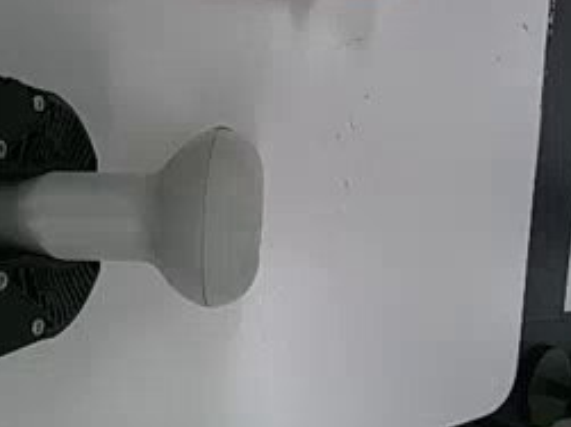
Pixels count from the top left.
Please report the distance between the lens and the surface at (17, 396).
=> Its depth is about 0.213 metres.
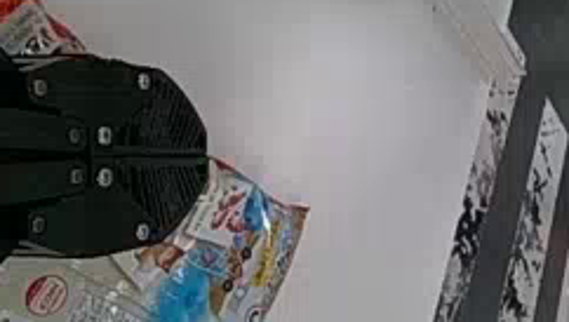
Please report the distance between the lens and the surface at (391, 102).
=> Its depth is about 0.448 metres.
